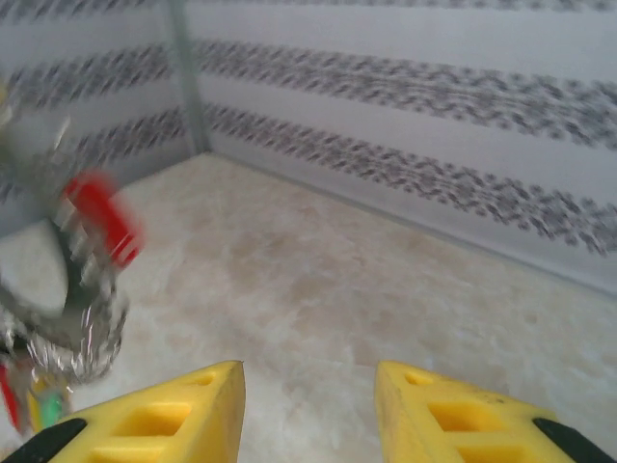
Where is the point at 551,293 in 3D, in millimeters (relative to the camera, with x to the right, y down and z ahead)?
(310, 74, 479)

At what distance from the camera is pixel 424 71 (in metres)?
0.521

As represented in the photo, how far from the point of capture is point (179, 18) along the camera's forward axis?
2.544ft

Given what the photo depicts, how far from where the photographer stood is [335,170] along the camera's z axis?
70.8 cm

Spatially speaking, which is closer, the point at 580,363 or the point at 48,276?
the point at 580,363

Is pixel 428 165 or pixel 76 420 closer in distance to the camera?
pixel 76 420

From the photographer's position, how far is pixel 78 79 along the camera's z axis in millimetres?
693

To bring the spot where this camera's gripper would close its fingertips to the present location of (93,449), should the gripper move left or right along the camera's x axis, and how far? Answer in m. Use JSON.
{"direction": "left", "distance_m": 0.033}

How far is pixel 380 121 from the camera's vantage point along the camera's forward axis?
60.1 centimetres

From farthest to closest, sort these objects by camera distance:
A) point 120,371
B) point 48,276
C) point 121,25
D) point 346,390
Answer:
point 121,25, point 48,276, point 120,371, point 346,390

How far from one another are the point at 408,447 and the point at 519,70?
50.6cm

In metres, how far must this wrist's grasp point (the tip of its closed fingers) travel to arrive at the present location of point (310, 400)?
0.312

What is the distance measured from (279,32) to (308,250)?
1.252ft

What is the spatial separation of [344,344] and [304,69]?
18.39 inches

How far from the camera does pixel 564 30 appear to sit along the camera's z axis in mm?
404

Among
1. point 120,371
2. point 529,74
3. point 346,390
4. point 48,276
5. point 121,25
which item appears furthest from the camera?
point 121,25

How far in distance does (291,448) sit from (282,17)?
62.7 cm

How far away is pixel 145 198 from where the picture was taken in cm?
73.0

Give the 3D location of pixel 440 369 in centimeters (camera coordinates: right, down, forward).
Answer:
(13.8, 14.2, 39.8)

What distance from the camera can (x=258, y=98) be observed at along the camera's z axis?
0.752 metres

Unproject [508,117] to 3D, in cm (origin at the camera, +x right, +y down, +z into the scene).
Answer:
(25.4, -15.1, 47.9)

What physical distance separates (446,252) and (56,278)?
22.54 inches

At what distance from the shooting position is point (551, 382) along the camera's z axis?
1.247 feet

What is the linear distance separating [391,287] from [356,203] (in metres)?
0.232

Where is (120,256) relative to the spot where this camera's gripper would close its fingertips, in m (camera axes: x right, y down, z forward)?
(-0.080, -0.027, 0.066)

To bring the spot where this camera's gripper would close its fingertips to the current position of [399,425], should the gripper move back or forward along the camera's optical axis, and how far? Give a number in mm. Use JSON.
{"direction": "back", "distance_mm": 22}

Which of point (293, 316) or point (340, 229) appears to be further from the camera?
point (340, 229)
